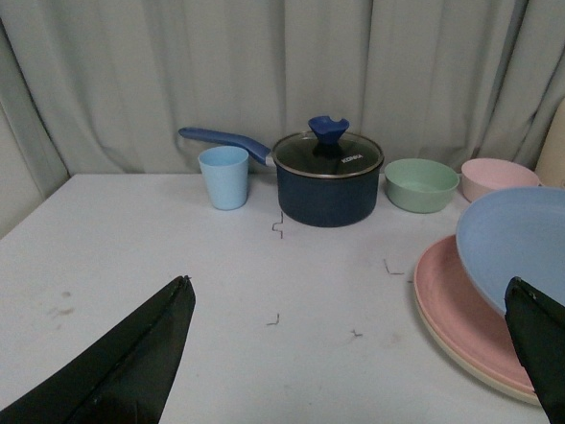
Q: To get the tool pointing straight at the pink plate at <467, 328>, which way do I go and by how much? (in millimetres) Use a full sentence.
A: The lateral and vertical move bringing the gripper in line with the pink plate at <467, 328> is 159mm right and 245mm down.
Q: What is the separation between the fingertips and the blue plate at <547, 236>? (in millimetres) Use a full sentence.
A: From the end effector fingertips to the blue plate at <547, 236> it is 414mm.
Q: Teleop check — nudging the hand 80mm forward, would it still be short of the pink plate at <467, 328>?
A: Yep
